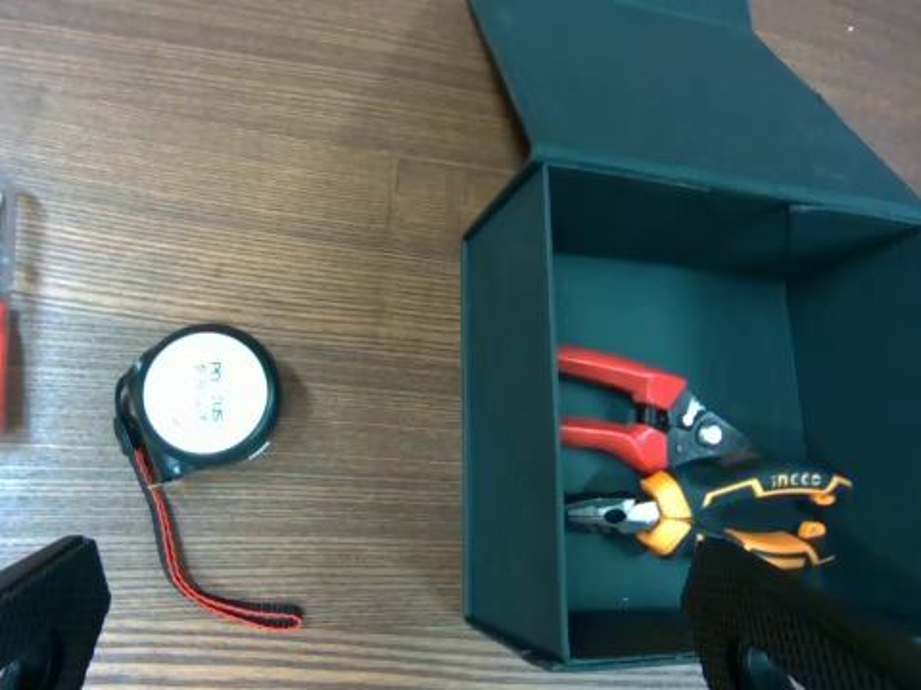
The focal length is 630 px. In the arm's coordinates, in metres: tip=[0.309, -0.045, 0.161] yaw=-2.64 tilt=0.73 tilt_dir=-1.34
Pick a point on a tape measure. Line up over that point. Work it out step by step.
Tape measure: at (196, 399)
Spot straight below the gripper: (296, 523)
Gap right in the picture ≈ -0.041 m
Gap up in the picture ≈ 0.045 m
Picture right, in the arm's axes = (cos(yaw), sin(yaw)) = (cos(-2.64), sin(-2.64)) = (-0.877, -0.481)
Picture up, in the arm's axes = (-sin(yaw), cos(yaw)) = (0.481, -0.877)
Move = gap right · picture right + gap up · picture up = -0.041 · (-0.877, -0.481) + 0.045 · (0.481, -0.877) = (0.058, -0.020) m
New position = tip + move = (0.309, -0.045) + (0.058, -0.020) = (0.367, -0.065) m
Distance to move = √(0.058² + (-0.020)²) = 0.061 m
Lined up to begin with (within 0.02 m)? 0.061 ≥ 0.02, so no
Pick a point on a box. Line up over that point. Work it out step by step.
Box: at (695, 242)
Spot straight below the gripper: (296, 523)
Gap right in the picture ≈ 0.185 m
Gap up in the picture ≈ 0.135 m
Picture right, in the arm's axes = (cos(yaw), sin(yaw)) = (cos(-2.64), sin(-2.64)) = (-0.877, -0.481)
Picture up, in the arm's axes = (-sin(yaw), cos(yaw)) = (0.481, -0.877)
Move = gap right · picture right + gap up · picture up = 0.185 · (-0.877, -0.481) + 0.135 · (0.481, -0.877) = (-0.097, -0.207) m
New position = tip + move = (0.309, -0.045) + (-0.097, -0.207) = (0.212, -0.252) m
Distance to move = √((-0.097)² + (-0.207)²) = 0.229 m
Lined up to begin with (within 0.02 m)? 0.229 ≥ 0.02, so no
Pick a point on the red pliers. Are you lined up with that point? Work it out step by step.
Red pliers: at (678, 434)
Spot straight below the gripper: (296, 523)
Gap right in the picture ≈ 0.178 m
Gap up in the picture ≈ 0.042 m
Picture right, in the arm's axes = (cos(yaw), sin(yaw)) = (cos(-2.64), sin(-2.64)) = (-0.877, -0.481)
Picture up, in the arm's axes = (-sin(yaw), cos(yaw)) = (0.481, -0.877)
Move = gap right · picture right + gap up · picture up = 0.178 · (-0.877, -0.481) + 0.042 · (0.481, -0.877) = (-0.136, -0.122) m
New position = tip + move = (0.309, -0.045) + (-0.136, -0.122) = (0.173, -0.167) m
Distance to move = √((-0.136)² + (-0.122)²) = 0.183 m
Lined up (within 0.02 m)? 0.183 ≥ 0.02, so no
